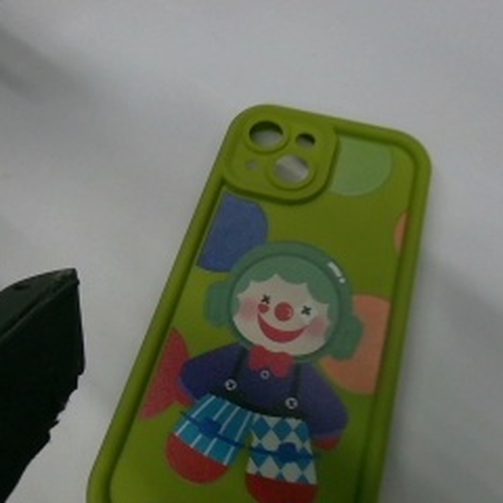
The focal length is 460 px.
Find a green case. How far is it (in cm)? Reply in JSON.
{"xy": [252, 422], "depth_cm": 12.8}
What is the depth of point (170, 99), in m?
0.196
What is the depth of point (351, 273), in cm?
14.6
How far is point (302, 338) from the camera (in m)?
0.138
